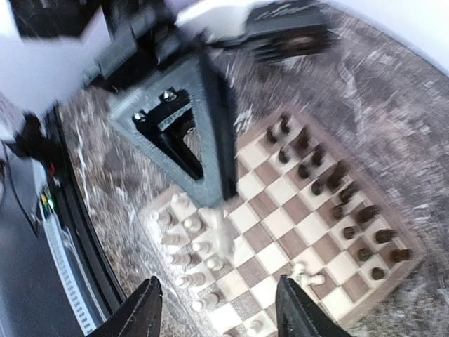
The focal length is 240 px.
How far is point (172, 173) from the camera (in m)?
0.128
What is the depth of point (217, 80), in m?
0.126
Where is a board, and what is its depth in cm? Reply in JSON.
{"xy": [281, 225], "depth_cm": 27.8}
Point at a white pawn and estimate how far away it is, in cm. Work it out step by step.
Location: (214, 263)
Endpoints: (206, 263), (224, 263)
Size in the image = 224 - 206 = 18 px
True size ~ 2.2 cm
Distance = focal length * true size / size in the image = 240 * 2.2 / 18 = 29.3 cm
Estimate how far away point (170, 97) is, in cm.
12.4
